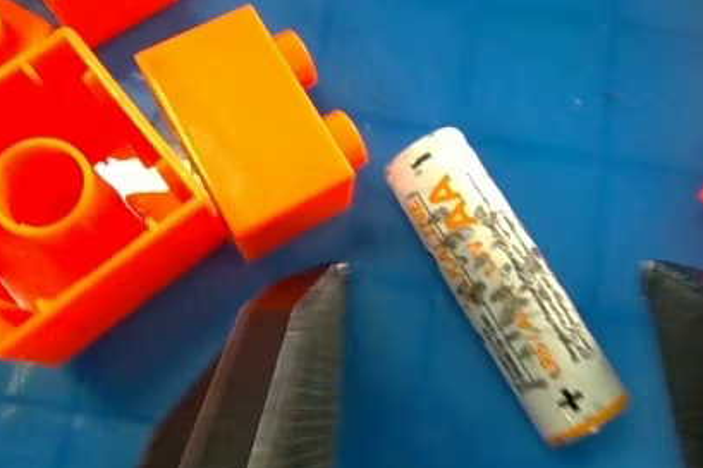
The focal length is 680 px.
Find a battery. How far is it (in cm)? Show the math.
Pixel: (528, 322)
Edge pixels: (416, 143), (595, 431)
Apparent span = √((595 − 416)² + (431 − 143)²) = 339 px
Real span ≈ 5.0 cm
Distance = focal length × real span ÷ apparent span = 680 × 5.0 ÷ 339 = 10.0 cm
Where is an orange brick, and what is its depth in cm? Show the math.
Pixel: (275, 166)
Edge pixels: (192, 159), (306, 96)
Apparent span = √((306 − 192)² + (159 − 96)²) = 130 px
Real span ≈ 1.8 cm
Distance = focal length × real span ÷ apparent span = 680 × 1.8 ÷ 130 = 9.4 cm
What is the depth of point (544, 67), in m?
0.122
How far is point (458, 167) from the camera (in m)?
0.102
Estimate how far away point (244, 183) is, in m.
0.093
